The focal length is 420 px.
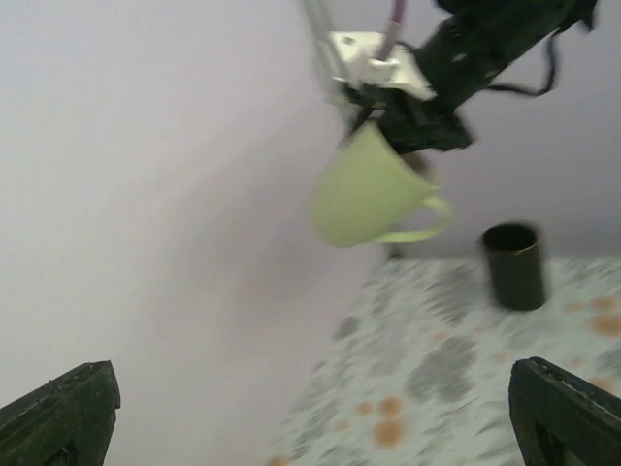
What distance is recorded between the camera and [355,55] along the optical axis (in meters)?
0.279

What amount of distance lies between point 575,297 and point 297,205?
43.6cm

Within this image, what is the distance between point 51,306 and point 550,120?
70.5 centimetres

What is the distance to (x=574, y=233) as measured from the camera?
28.52 inches

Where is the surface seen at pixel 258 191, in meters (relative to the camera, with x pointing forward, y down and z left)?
(0.599, -0.059, 0.074)

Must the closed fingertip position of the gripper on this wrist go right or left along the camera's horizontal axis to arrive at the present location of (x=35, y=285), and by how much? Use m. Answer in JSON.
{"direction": "left", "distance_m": 0.241}

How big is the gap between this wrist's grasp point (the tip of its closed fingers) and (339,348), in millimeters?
640

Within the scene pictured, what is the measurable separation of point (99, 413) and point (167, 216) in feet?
1.341

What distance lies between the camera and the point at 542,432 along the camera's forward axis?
8.2 cm

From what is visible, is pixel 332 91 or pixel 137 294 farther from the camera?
pixel 137 294

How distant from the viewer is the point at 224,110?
55.1 cm

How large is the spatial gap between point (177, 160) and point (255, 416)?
0.360 m

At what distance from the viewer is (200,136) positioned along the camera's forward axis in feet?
1.699

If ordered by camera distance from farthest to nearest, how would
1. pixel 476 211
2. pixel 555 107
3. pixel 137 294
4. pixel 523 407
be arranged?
pixel 476 211, pixel 555 107, pixel 137 294, pixel 523 407

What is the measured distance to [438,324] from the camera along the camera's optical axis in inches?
26.54

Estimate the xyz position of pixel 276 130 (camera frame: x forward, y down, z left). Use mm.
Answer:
(636, -155, 53)

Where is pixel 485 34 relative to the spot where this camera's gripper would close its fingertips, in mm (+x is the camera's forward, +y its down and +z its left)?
(187, -168, -118)

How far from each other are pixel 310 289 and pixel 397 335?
0.161 meters

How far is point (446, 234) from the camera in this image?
0.843 m

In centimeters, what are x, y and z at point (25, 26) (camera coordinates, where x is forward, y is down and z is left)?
(36.2, -18.2, 25.2)

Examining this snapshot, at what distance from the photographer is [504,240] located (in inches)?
25.27

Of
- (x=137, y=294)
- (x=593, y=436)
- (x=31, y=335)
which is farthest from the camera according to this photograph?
(x=137, y=294)

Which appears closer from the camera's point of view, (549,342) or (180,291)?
(180,291)

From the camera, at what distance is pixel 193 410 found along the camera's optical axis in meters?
0.494

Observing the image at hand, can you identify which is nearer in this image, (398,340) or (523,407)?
(523,407)

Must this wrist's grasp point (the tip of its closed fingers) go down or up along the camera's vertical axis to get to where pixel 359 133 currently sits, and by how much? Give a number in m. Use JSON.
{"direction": "up", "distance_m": 0.113}

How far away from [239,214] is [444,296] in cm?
38.7
